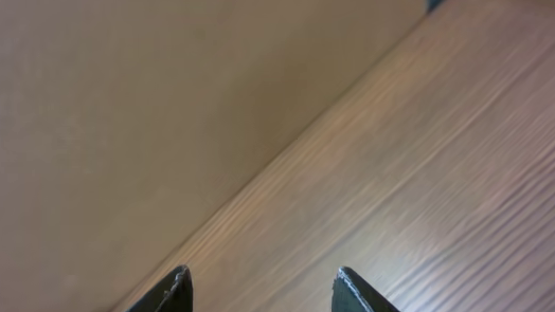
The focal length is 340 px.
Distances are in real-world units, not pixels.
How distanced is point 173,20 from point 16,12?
0.133 m

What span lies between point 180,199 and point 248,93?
18.5 cm

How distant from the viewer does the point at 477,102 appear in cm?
45.9

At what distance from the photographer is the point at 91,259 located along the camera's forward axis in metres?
0.475

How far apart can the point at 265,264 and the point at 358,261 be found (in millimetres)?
130

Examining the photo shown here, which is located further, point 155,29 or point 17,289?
point 17,289

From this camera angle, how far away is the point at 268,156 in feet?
1.802

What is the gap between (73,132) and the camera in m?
0.354

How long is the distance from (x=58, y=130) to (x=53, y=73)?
0.225 ft

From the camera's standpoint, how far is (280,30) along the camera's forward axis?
1.383 feet

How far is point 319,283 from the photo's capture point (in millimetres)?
441

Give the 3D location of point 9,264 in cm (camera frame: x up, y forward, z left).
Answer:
(-13.6, 40.7, 33.4)

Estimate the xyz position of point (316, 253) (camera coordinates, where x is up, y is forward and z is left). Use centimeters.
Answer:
(-13.0, 46.0, -5.1)

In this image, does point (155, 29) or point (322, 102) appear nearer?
point (155, 29)

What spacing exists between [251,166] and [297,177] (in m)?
0.075

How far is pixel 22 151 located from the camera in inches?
13.22

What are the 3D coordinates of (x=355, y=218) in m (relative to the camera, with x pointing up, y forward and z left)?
(-0.083, 0.458, -0.102)

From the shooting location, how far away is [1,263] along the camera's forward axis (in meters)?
0.399

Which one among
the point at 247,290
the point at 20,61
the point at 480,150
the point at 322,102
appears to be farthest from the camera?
the point at 322,102

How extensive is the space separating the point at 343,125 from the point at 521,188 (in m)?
0.235

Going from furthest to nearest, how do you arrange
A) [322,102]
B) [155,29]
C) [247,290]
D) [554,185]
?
[322,102] > [247,290] > [554,185] > [155,29]

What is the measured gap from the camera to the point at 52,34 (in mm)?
283

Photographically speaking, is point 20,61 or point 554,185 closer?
point 20,61
